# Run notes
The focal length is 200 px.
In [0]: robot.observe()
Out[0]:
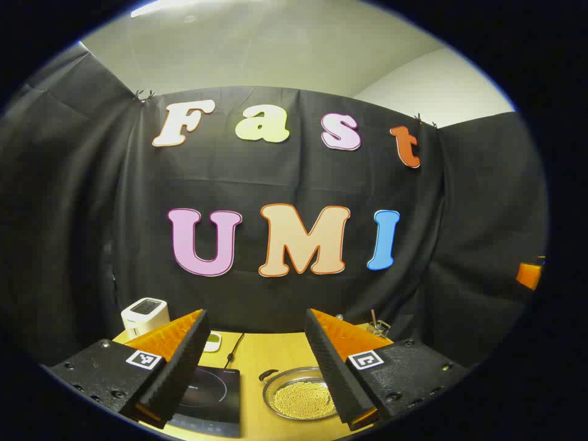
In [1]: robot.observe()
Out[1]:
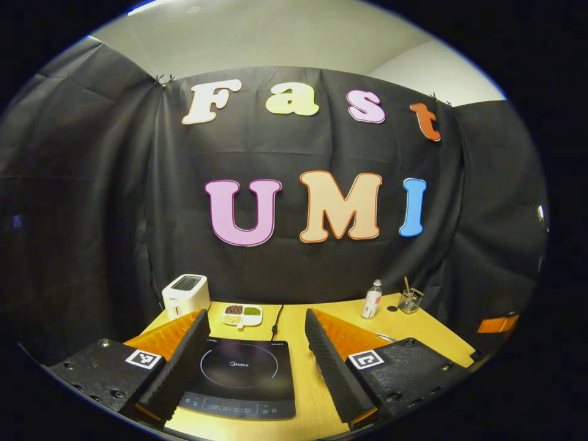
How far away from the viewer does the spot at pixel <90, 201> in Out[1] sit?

~14.5 inches.

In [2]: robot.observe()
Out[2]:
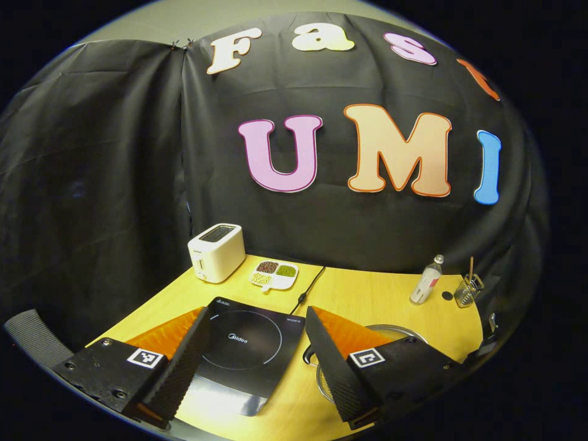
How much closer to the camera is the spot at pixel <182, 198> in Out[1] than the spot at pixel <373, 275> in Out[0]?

5.1 inches.

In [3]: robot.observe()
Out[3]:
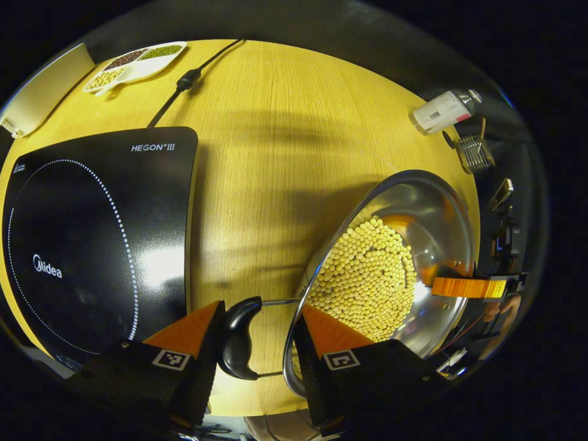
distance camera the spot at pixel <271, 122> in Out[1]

~27.3 inches.

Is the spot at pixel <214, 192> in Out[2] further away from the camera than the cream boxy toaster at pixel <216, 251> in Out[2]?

Yes.

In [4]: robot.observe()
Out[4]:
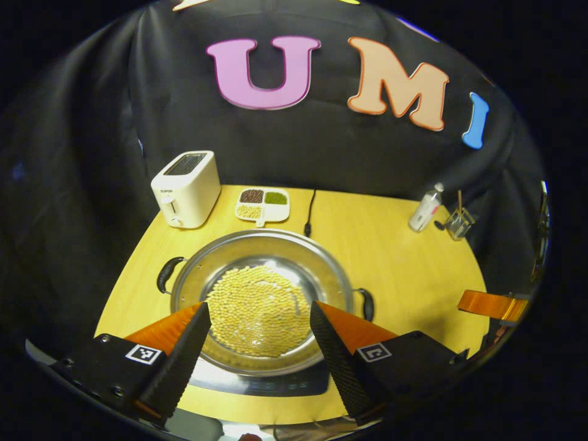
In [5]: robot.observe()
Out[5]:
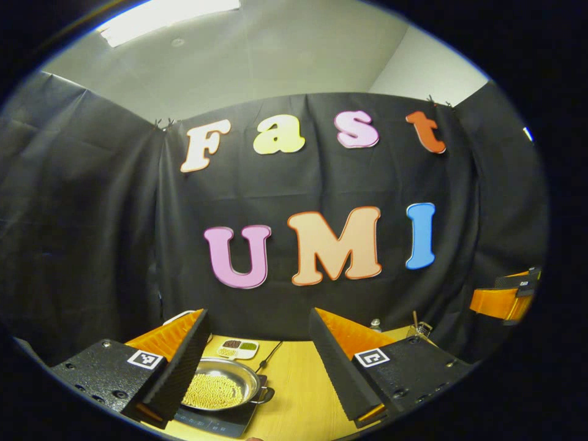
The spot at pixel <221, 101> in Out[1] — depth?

~26.0 inches.

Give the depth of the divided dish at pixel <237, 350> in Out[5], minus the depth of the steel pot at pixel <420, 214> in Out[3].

13.2 inches.

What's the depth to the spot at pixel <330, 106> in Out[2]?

~19.2 inches.

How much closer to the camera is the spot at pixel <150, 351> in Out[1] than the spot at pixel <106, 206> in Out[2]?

14.1 inches.

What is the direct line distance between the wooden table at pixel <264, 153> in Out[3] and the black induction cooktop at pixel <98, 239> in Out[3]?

~6.8 inches.

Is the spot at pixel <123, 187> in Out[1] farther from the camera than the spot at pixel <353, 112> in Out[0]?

No.

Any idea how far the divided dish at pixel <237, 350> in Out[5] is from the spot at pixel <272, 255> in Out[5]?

~16.5 inches.

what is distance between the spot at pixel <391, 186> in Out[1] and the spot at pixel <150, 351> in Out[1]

~36.1 inches.

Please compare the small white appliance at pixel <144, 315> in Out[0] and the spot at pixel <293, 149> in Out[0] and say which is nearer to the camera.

The small white appliance at pixel <144, 315> in Out[0].

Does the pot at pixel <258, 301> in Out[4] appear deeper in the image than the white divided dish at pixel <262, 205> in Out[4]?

No.

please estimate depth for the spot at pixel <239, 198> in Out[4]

~22.8 inches.

